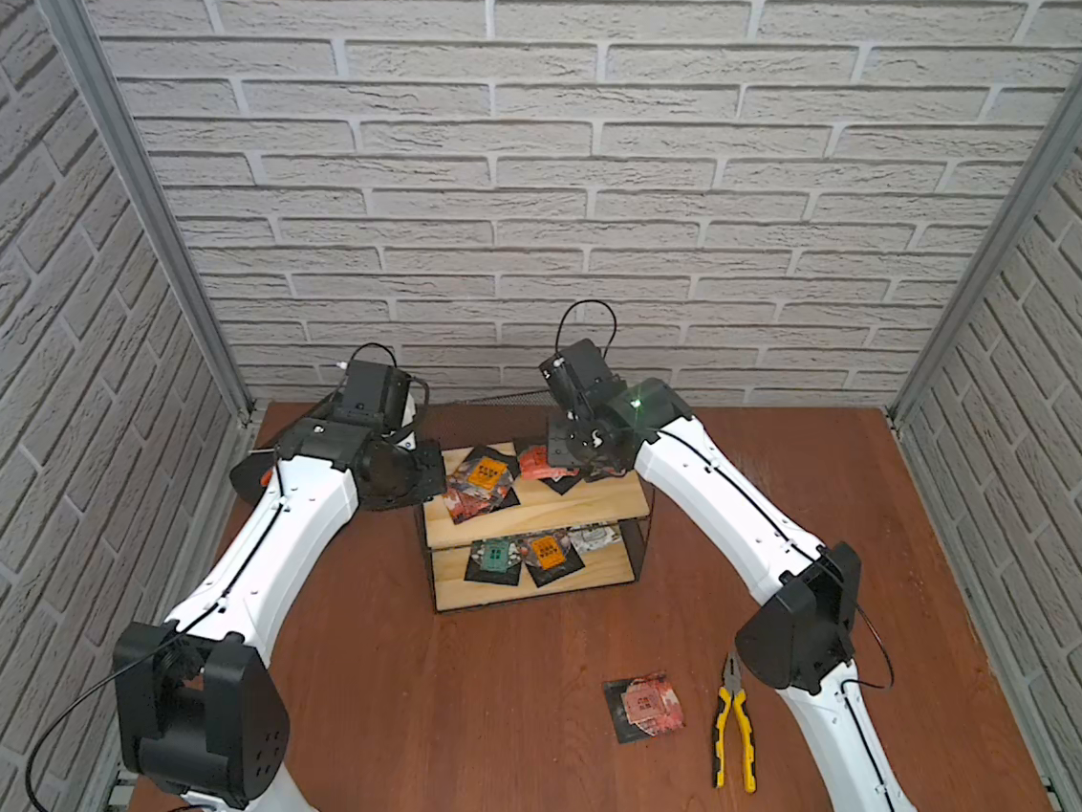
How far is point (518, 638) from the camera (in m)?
0.960
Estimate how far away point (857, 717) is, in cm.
63.2
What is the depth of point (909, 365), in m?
1.197
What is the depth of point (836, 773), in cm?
64.2
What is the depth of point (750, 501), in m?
0.609
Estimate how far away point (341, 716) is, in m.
0.894
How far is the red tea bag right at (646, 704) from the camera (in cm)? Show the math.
Opposite edges: (613, 714), (680, 694)
Actual span ≈ 9.1 cm
Span in pixels = √((680 - 613)² + (714 - 694)²) = 70 px
Focal length ≈ 690 px
Distance from the camera = focal length × actual span / span in pixels = 690 × 9.1 / 70 = 89.7 cm
